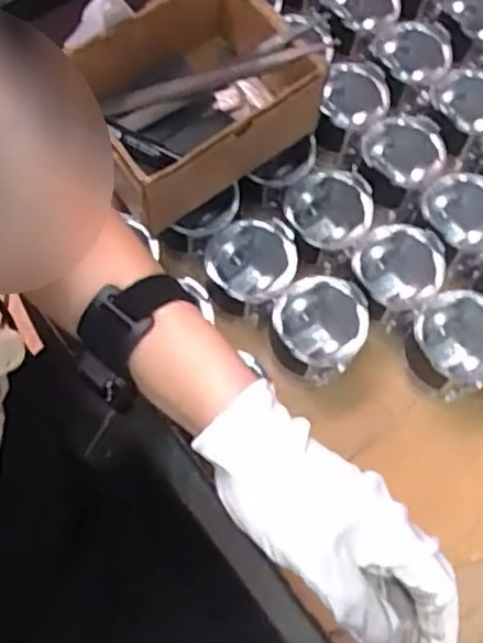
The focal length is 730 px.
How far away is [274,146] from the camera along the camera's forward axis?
0.66m

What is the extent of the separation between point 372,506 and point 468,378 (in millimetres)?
331

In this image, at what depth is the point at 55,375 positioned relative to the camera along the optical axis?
1.319 ft

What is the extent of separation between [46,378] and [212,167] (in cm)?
28.2

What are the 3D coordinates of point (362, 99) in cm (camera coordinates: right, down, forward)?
(12.8, -23.6, 76.4)

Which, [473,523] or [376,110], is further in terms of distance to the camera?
[376,110]

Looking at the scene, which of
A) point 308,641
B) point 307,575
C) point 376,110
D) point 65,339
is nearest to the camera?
point 307,575

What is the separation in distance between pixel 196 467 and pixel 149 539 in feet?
0.17

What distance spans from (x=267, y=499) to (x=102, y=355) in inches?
4.71

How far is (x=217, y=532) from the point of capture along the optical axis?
46.6 centimetres

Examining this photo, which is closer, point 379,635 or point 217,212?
point 379,635

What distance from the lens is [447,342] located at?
27.15 inches

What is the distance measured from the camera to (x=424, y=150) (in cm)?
72.3

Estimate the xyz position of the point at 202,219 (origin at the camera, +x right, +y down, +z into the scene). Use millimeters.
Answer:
(-36, -97, 688)

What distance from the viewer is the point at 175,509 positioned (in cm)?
47.2

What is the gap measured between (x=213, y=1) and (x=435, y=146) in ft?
0.84

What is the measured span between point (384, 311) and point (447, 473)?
6.28 inches

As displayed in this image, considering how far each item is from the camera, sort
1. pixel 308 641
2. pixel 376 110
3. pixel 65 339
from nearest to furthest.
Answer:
pixel 65 339 → pixel 308 641 → pixel 376 110

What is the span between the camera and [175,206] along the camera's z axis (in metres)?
0.65

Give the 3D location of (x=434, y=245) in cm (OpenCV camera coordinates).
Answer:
(17.6, -7.0, 66.5)

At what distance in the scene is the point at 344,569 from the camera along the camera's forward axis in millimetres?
336

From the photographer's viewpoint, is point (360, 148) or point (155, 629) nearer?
point (155, 629)

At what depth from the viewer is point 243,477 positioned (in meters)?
0.34
